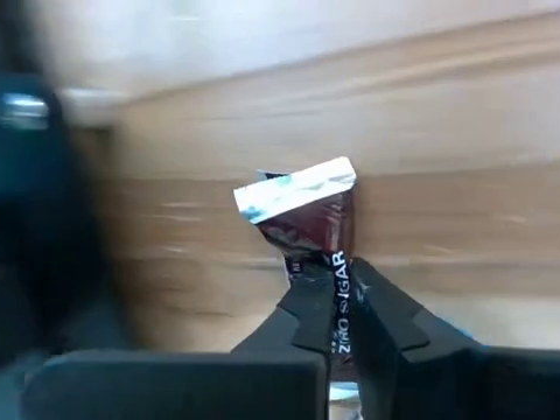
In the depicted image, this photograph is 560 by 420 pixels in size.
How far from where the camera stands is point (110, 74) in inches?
4.54

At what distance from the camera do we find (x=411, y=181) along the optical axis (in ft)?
0.299

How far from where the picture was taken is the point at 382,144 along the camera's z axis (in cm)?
9.1

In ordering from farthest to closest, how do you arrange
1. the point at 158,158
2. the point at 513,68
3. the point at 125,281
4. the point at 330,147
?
the point at 125,281 > the point at 158,158 > the point at 330,147 > the point at 513,68

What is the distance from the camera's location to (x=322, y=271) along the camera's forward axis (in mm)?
94

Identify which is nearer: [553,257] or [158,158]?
[553,257]

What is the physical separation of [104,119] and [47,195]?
0.097ft

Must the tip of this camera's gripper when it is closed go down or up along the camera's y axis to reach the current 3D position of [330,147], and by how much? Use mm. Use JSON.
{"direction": "up", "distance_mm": 36}

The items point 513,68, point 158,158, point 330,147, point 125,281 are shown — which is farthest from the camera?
point 125,281

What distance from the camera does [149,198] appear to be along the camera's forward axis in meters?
0.124

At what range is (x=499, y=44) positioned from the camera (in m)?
0.076

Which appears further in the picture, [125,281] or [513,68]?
[125,281]

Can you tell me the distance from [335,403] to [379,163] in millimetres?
71

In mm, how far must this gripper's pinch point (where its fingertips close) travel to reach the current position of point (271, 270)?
21

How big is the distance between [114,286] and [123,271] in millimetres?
24

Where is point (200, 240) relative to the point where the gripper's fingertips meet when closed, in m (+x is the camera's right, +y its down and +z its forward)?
(-0.043, -0.010, 0.013)

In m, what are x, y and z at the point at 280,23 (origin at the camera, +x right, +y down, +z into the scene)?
(0.000, -0.045, 0.092)

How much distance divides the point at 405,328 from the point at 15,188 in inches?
4.17

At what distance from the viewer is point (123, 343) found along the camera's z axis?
118mm

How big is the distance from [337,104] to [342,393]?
7.9cm

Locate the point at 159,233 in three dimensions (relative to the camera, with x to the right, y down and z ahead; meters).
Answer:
(-0.039, 0.008, 0.127)

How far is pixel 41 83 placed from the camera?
0.326 feet

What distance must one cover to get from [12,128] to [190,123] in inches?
1.75

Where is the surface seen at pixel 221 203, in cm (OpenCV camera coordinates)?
(-1.7, -0.2, 11.4)

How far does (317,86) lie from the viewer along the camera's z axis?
93mm

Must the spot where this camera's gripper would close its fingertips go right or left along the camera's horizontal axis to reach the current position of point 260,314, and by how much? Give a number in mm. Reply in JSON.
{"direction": "left", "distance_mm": 24}

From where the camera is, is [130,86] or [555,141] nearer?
[555,141]
